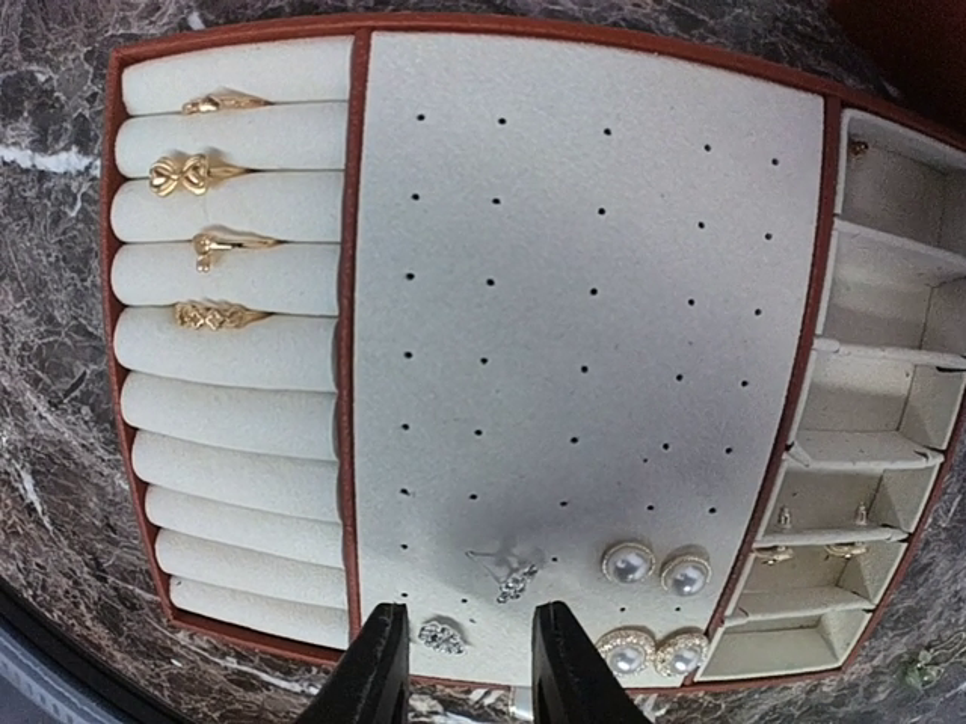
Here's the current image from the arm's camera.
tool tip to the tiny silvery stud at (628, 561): 3.6 cm
